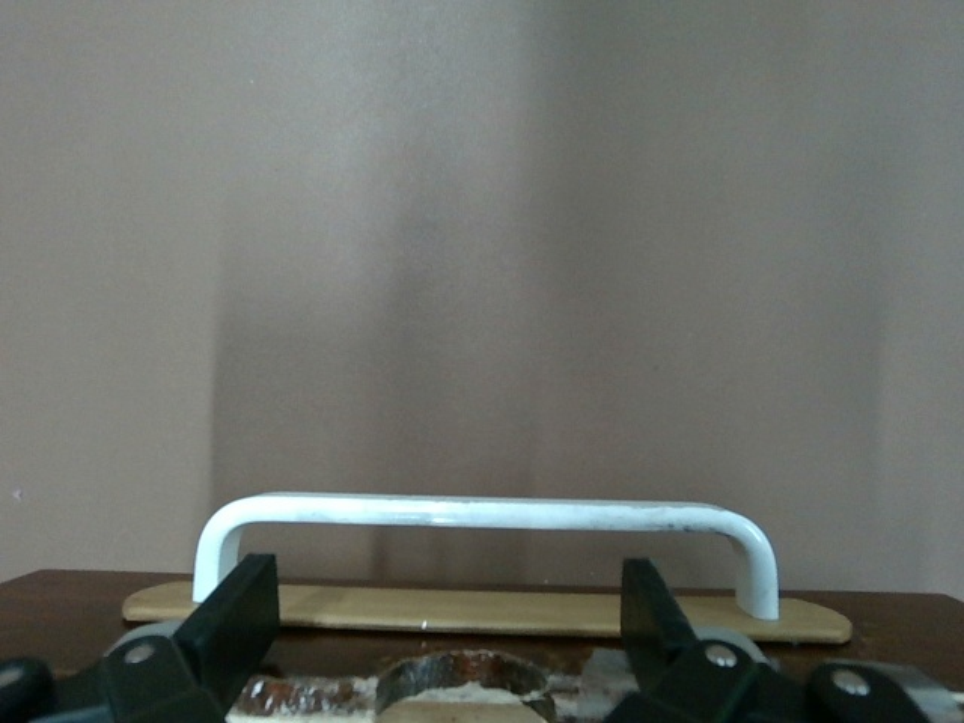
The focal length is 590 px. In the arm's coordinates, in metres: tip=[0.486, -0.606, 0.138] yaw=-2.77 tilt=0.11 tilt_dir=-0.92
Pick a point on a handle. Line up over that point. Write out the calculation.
Handle: at (482, 512)
Where the gripper would land: (477, 491)
Gap right in the image ≈ 0.009 m
Gap up in the image ≈ 0.019 m (measured parallel to the ground, though from here the point appears below the landing spot)
Image right, in the arm's axes = (cos(yaw), sin(yaw)) = (cos(-2.77), sin(-2.77)) = (-0.932, -0.363)
Image up, in the arm's axes = (-sin(yaw), cos(yaw)) = (0.363, -0.932)
Move = gap right × image right + gap up × image up = 0.009 × (-0.932, -0.363) + 0.019 × (0.363, -0.932) = (-0.001, -0.021) m
Target = tip + move = (0.486, -0.606) + (-0.001, -0.021) = (0.485, -0.627) m
Length of the move = √((-0.001)² + (-0.021)²) = 0.021 m
Already lined up (within 0.02 m)? 0.021 ≥ 0.02, so no
